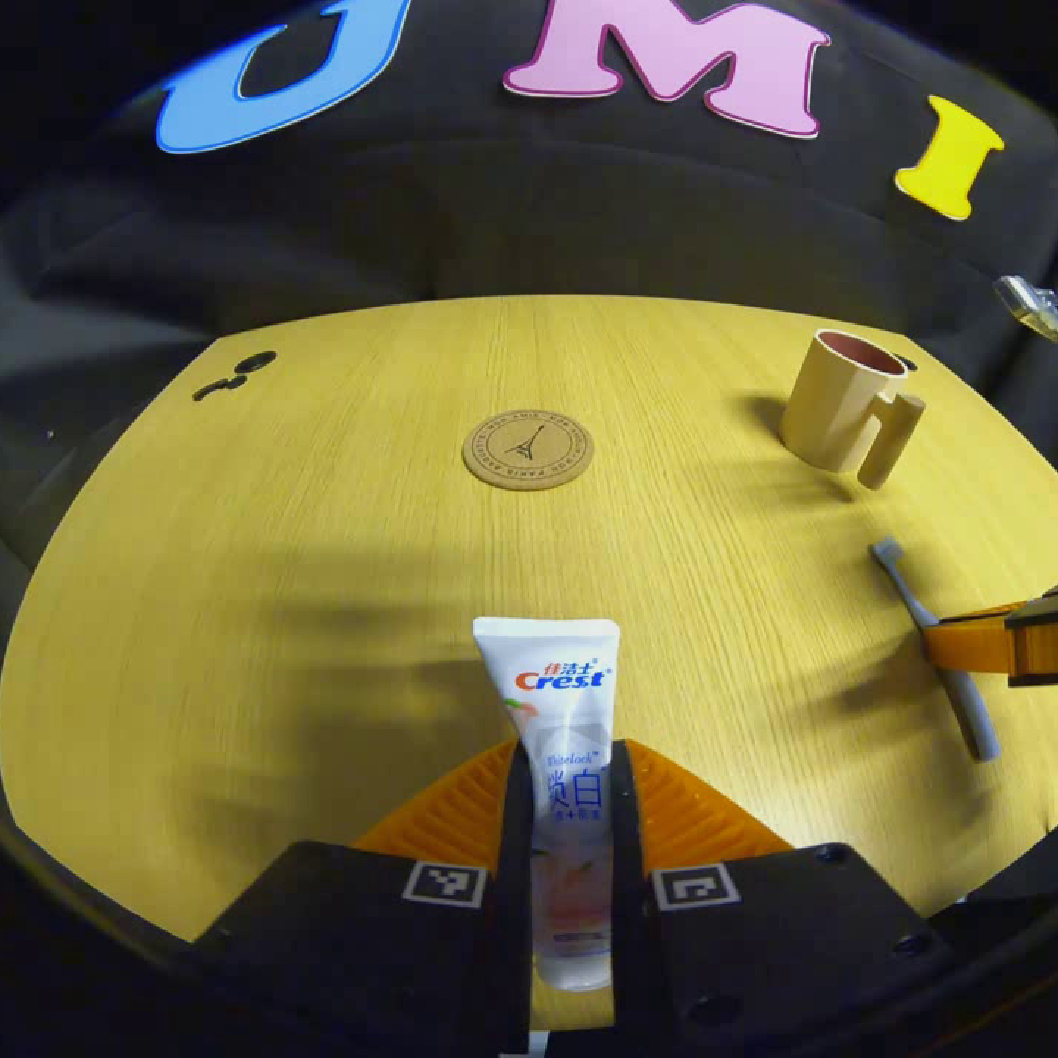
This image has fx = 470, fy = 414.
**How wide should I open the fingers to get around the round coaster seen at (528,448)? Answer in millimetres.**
about 92 millimetres

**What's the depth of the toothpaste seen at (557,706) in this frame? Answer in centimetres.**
about 12.1 centimetres

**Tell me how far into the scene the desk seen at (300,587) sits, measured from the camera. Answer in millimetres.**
about 233 millimetres

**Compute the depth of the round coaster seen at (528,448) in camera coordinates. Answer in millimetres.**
about 321 millimetres

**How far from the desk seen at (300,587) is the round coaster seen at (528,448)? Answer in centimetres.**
about 18.2 centimetres

